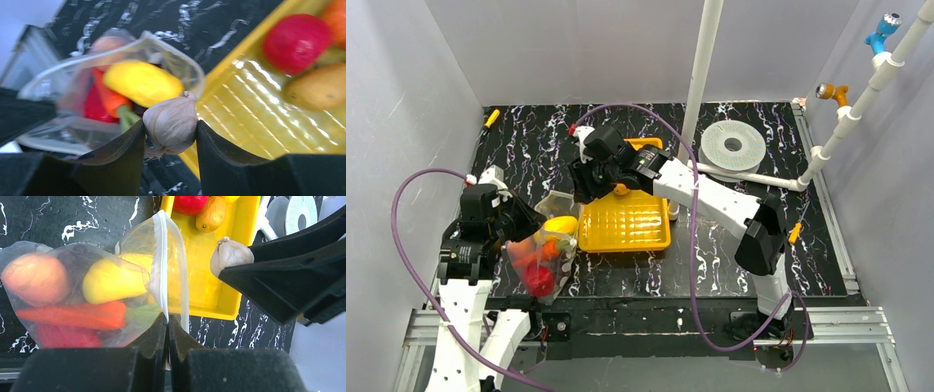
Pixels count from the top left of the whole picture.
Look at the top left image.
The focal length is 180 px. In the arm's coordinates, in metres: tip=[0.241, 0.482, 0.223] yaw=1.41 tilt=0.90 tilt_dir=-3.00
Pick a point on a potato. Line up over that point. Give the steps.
Potato: pixel (322, 85)
Where the gripper would land: (163, 120)
Gap right in the picture ≈ 0.162 m
Gap up in the picture ≈ 0.031 m
Picture right, in the arm's axes = (cos(yaw), sin(yaw)) = (cos(1.41), sin(1.41)) = (0.160, 0.987)
Picture up, in the arm's axes = (-sin(yaw), cos(yaw)) = (-0.987, 0.160)
Move = gap right × picture right + gap up × picture up = 0.162 × (0.160, 0.987) + 0.031 × (-0.987, 0.160) = (-0.005, 0.165) m
Target = tip + move = (0.241, 0.482) + (-0.005, 0.165) = (0.236, 0.647) m
Distance to move = √((-0.005)² + 0.165²) = 0.165 m
Lined up before the move (within 0.02 m)? 0.165 ≥ 0.02, so no
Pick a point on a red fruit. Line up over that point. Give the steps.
Red fruit: pixel (296, 36)
Where the gripper would land: (163, 120)
Gap right in the picture ≈ 0.129 m
Gap up in the picture ≈ 0.094 m
Picture right, in the arm's axes = (cos(yaw), sin(yaw)) = (cos(1.41), sin(1.41)) = (0.160, 0.987)
Picture up, in the arm's axes = (-sin(yaw), cos(yaw)) = (-0.987, 0.160)
Move = gap right × picture right + gap up × picture up = 0.129 × (0.160, 0.987) + 0.094 × (-0.987, 0.160) = (-0.072, 0.142) m
Target = tip + move = (0.241, 0.482) + (-0.072, 0.142) = (0.169, 0.624) m
Distance to move = √((-0.072)² + 0.142²) = 0.159 m
Lined up before the move (within 0.02 m)? 0.159 ≥ 0.02, so no
